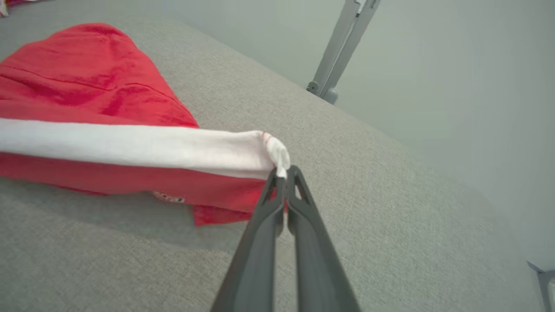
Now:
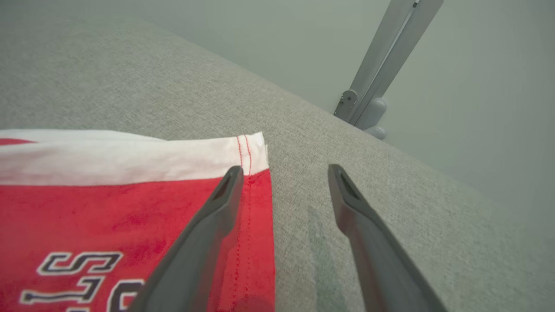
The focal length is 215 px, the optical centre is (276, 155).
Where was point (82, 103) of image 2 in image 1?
[177, 57]
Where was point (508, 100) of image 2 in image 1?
[422, 88]
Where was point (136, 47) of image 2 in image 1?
[193, 34]
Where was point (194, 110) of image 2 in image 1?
[232, 67]
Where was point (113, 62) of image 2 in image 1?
[184, 40]
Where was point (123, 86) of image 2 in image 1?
[194, 52]
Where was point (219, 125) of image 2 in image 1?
[246, 75]
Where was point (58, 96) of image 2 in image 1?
[164, 52]
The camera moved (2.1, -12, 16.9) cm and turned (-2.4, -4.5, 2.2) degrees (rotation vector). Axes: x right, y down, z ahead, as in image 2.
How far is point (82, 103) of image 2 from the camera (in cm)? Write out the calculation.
In image 1: (177, 57)
Lens distortion: too large to triangulate
Estimated depth ≈ 16.5 cm
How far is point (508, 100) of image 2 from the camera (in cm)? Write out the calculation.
In image 1: (422, 88)
Lens distortion: too large to triangulate
Estimated depth ≈ 34.8 cm
